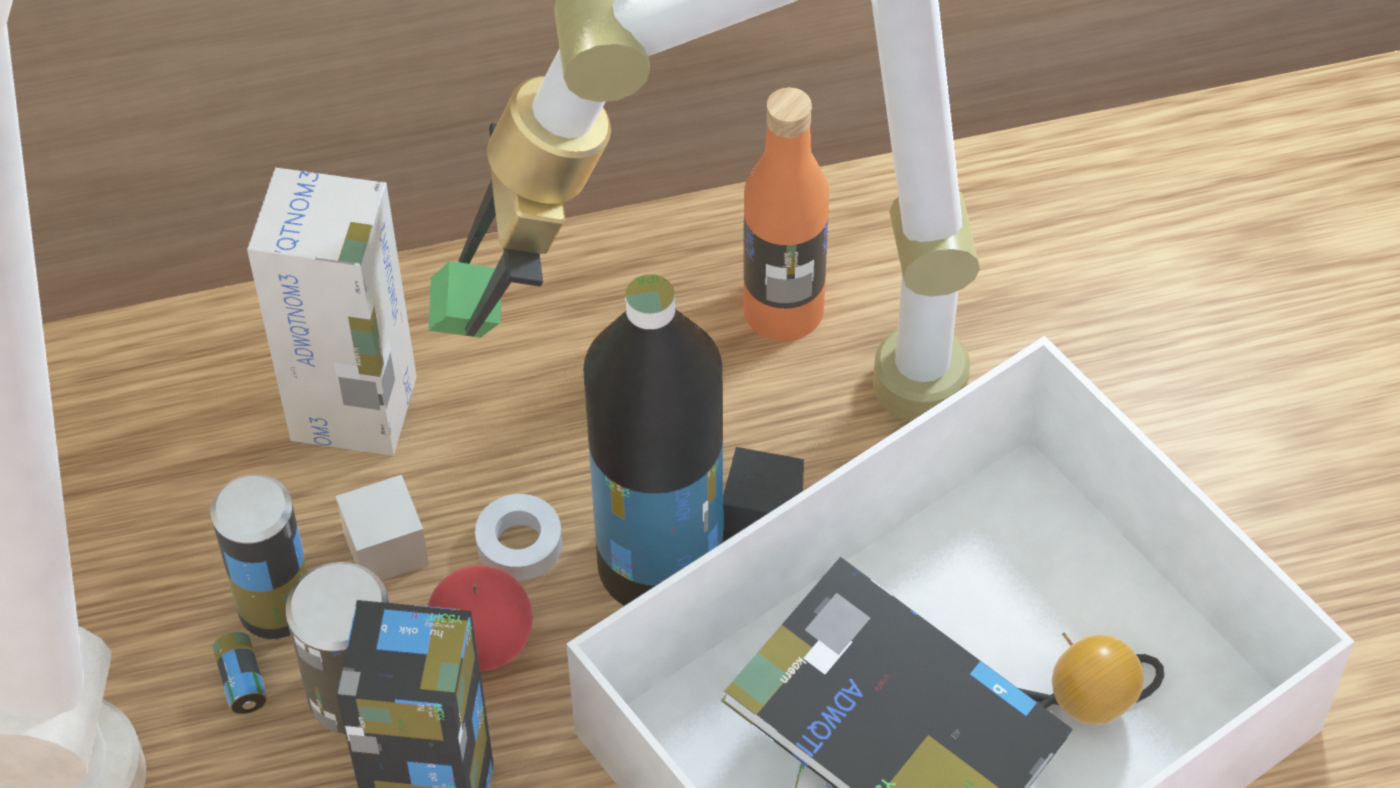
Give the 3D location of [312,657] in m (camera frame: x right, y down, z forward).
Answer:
(-0.249, 0.169, 1.824)

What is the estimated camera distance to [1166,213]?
2155 millimetres

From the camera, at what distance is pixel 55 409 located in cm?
206.0

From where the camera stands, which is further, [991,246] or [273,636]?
[991,246]

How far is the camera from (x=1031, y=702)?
183.8 centimetres

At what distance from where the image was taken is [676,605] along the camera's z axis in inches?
73.15

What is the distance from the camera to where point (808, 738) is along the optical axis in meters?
1.80

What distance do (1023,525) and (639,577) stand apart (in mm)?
279

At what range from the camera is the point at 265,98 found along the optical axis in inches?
82.00

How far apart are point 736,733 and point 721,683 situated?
3.9 cm

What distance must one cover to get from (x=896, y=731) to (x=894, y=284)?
426 millimetres

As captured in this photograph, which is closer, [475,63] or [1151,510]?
[1151,510]

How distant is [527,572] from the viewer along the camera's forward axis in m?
1.97

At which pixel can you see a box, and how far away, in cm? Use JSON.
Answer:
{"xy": [414, 698], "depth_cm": 169.3}

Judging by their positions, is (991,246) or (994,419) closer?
(994,419)

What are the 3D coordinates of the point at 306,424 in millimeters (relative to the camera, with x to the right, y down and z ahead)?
(-280, 22, 2020)

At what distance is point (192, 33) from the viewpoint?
6.594ft

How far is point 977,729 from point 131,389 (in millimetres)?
677

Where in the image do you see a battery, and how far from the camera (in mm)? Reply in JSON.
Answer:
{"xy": [240, 673], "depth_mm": 1905}
